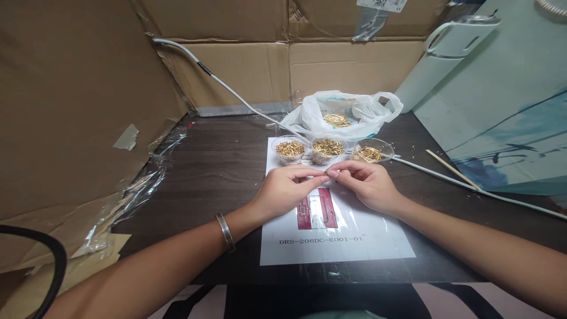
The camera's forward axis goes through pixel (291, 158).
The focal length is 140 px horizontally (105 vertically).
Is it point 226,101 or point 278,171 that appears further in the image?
point 226,101

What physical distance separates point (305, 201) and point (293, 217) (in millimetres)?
37

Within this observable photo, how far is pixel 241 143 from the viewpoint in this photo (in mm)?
322

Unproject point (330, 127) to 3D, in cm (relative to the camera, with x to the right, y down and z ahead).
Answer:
(7.7, -8.1, 27.3)

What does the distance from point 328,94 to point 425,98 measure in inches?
10.61

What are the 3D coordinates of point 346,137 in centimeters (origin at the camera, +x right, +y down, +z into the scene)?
(10.4, -5.4, 26.5)

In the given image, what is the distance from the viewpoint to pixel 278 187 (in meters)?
0.18

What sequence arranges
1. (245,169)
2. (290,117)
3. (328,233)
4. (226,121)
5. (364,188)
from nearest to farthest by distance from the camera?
1. (364,188)
2. (328,233)
3. (245,169)
4. (290,117)
5. (226,121)

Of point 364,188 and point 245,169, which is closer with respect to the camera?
point 364,188

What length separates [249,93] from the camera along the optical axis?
0.35m

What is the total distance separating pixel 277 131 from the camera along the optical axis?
0.35 meters

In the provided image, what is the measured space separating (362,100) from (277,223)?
0.39 meters

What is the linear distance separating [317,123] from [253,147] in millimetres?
156

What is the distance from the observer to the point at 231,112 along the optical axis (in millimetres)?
373

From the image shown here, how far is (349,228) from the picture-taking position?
210 mm

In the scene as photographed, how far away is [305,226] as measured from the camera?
0.694 feet

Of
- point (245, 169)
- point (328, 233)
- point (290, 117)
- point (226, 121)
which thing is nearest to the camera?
point (328, 233)

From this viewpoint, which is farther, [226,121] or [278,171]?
[226,121]

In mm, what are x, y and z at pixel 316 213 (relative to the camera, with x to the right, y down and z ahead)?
(41, 116, 224)

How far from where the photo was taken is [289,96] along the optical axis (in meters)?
0.36

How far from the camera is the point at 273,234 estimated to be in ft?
0.67

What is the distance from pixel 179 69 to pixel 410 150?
0.55 metres

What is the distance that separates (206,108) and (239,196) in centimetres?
31.2
